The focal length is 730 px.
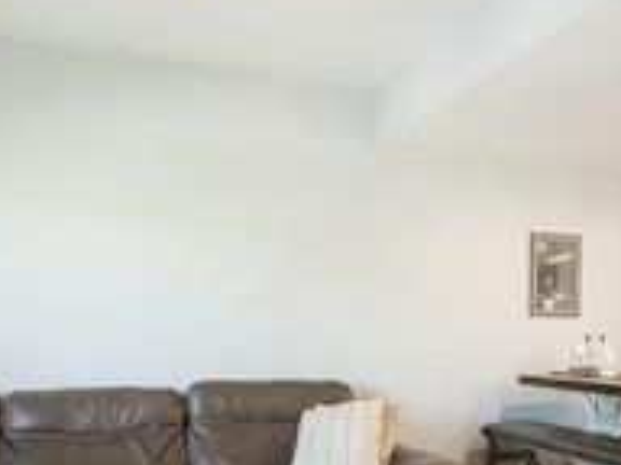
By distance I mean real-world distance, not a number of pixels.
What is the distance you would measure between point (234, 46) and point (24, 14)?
942 millimetres

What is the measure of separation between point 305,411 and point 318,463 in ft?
1.09

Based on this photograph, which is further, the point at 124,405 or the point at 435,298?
the point at 435,298

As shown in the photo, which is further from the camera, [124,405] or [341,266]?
[341,266]

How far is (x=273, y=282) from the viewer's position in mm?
4123

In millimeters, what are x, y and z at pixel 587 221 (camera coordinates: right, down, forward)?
(1908, -50, 4893)

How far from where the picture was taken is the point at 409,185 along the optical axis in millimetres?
4489

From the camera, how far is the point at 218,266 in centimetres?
404

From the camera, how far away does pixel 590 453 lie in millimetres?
3265

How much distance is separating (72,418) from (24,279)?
768 millimetres

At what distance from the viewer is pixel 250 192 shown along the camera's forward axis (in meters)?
4.16

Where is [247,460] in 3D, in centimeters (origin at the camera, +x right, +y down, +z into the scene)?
(-29, 113, 349)

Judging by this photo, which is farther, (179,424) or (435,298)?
(435,298)

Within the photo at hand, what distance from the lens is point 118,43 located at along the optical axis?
12.7 feet

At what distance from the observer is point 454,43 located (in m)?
3.55

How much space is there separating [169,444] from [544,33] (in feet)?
8.08

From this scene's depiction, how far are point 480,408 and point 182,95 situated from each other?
2534 millimetres

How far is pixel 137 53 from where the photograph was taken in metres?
4.00

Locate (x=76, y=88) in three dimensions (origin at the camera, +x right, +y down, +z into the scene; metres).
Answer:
(-1.15, -0.68, 3.96)

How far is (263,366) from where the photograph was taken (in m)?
4.04

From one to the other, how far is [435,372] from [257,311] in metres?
1.17
